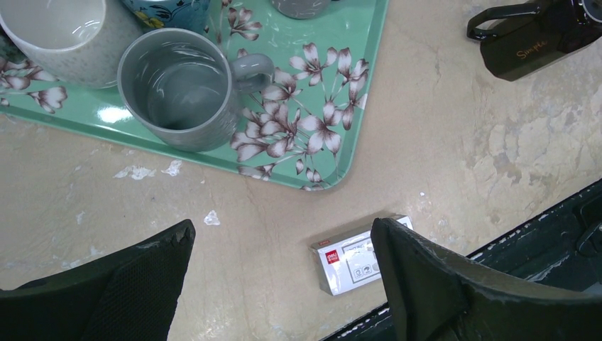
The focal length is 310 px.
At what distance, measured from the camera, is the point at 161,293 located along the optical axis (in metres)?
0.114

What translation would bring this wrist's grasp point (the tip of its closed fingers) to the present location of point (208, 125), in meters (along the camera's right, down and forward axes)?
(-0.074, -0.065, 0.107)

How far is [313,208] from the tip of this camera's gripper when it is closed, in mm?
209

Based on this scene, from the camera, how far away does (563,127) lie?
16.49 inches

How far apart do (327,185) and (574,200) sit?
353mm

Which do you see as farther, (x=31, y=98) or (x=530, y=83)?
(x=530, y=83)

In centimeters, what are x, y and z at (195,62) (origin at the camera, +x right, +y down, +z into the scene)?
(-11.4, -11.4, 31.4)

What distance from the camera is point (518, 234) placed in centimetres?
39.6

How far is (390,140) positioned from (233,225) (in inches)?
8.35

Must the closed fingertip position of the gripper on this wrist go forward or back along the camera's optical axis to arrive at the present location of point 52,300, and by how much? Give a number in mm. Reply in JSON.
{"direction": "back", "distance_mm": 83}

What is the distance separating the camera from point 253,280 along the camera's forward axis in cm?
34.0

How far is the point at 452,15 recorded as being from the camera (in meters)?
0.398

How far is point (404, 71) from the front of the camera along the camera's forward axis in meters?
0.383

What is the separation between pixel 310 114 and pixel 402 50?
0.147 m

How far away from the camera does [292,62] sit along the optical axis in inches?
13.96

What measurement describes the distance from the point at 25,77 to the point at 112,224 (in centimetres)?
17.2

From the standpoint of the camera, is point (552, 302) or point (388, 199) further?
point (388, 199)

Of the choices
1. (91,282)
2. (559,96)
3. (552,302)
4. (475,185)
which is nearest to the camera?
(552,302)

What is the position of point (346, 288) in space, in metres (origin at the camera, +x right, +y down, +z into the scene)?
(0.043, 0.122, 0.322)

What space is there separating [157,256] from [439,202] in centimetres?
35.0

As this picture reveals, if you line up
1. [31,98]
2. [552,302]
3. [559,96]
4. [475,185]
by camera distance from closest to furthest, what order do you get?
[552,302] → [31,98] → [475,185] → [559,96]

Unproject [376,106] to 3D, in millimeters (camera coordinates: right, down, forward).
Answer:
(87, -82, 374)

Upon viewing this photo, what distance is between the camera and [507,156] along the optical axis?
1.319ft

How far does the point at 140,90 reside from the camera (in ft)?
0.920

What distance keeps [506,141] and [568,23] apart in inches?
5.70

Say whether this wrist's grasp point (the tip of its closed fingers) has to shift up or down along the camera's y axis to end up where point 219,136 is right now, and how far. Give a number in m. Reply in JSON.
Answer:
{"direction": "up", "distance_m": 0.062}
